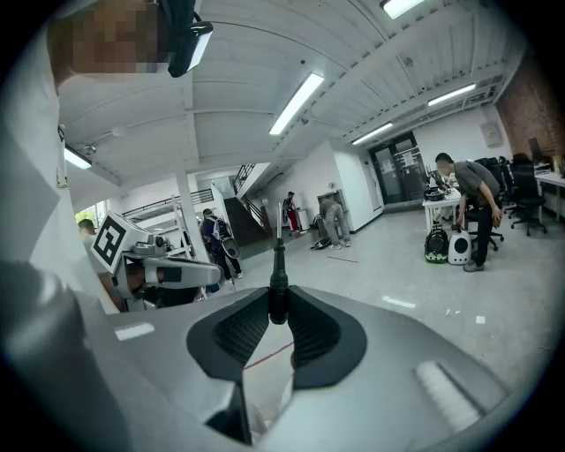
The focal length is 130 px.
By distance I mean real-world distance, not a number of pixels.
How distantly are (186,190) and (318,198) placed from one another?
3559 millimetres

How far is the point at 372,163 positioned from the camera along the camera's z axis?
170.48 inches

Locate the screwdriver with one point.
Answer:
(278,266)

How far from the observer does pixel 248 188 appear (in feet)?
19.727

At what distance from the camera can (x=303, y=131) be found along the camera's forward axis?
2736 millimetres

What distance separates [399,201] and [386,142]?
2.192 metres

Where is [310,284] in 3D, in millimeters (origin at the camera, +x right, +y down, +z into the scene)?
(445, 940, 1843)

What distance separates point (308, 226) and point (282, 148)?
8.749ft

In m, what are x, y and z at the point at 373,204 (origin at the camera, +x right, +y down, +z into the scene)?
(3.235, -0.589, 4.045)

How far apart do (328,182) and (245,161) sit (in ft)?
7.717

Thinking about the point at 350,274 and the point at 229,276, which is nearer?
the point at 350,274

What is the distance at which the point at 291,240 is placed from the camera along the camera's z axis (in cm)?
364.4

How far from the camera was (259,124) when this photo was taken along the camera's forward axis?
2.180m

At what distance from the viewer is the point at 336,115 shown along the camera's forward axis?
7.784ft

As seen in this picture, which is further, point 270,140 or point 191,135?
point 270,140

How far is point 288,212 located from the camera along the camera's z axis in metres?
4.697

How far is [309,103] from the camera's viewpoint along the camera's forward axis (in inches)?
74.39

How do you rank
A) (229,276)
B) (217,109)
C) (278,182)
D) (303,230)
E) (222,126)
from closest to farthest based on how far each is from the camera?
(217,109) → (222,126) → (229,276) → (303,230) → (278,182)
